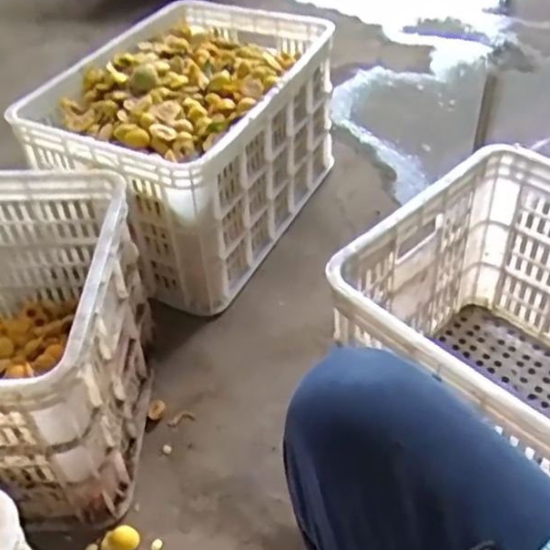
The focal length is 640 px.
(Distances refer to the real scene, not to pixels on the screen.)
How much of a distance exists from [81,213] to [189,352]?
0.281 metres

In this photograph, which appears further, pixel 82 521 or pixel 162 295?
pixel 162 295

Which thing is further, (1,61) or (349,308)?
(1,61)

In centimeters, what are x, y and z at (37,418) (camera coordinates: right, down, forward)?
(-23.6, 14.2, 64.4)

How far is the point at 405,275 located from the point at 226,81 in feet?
1.469

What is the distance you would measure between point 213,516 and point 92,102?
657 mm

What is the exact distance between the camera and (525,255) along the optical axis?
904 mm

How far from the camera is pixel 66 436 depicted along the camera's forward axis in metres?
0.664

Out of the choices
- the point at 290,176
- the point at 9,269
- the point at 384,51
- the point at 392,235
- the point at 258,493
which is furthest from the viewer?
the point at 384,51

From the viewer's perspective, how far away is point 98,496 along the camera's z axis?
76.1 centimetres

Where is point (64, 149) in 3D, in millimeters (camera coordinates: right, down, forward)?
(-295, -175, 903)

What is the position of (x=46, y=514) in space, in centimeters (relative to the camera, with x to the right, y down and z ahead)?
(-26.8, 28.2, 76.3)

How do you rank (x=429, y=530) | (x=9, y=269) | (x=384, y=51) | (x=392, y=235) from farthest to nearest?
(x=384, y=51), (x=9, y=269), (x=392, y=235), (x=429, y=530)

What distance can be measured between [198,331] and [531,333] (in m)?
0.523

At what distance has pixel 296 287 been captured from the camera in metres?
1.096

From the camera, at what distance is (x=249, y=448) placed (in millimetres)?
854

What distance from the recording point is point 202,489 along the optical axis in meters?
0.830

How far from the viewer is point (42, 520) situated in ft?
2.563

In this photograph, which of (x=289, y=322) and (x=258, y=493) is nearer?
(x=258, y=493)

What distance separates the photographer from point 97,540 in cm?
77.4

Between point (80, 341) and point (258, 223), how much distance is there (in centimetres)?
49.0

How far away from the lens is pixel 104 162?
0.886 metres

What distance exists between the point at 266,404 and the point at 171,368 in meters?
0.165
